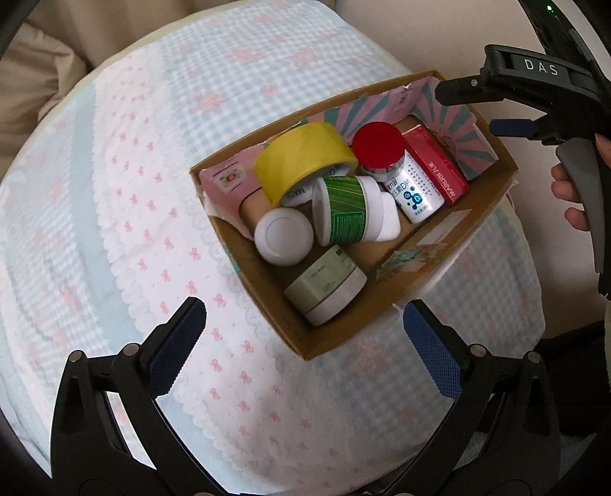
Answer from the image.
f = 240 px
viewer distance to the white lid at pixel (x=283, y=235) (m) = 0.201
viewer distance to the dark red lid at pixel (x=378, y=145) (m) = 0.204
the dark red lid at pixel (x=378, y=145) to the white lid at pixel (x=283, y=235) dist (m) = 0.123
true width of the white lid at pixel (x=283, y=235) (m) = 0.051
